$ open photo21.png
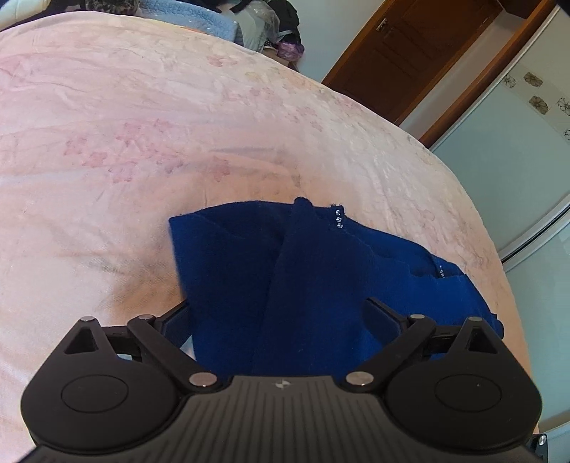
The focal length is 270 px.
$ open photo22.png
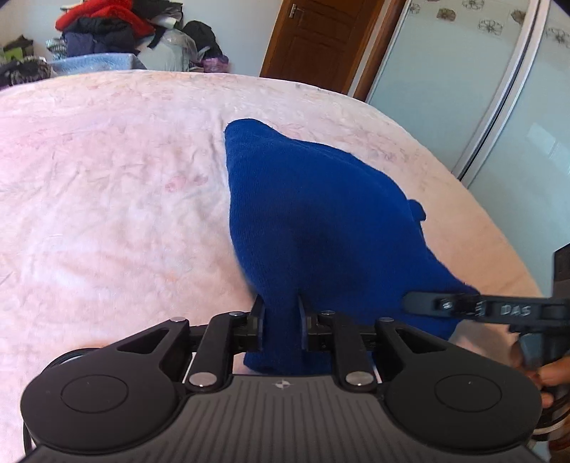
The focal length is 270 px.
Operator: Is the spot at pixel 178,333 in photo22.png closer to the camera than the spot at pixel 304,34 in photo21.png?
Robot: Yes
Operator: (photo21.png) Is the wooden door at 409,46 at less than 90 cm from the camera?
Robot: No
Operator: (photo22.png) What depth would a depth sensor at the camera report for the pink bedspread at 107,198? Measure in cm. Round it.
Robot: 21 cm
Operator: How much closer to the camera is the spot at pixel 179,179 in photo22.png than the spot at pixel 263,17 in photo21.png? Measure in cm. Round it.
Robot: 99 cm
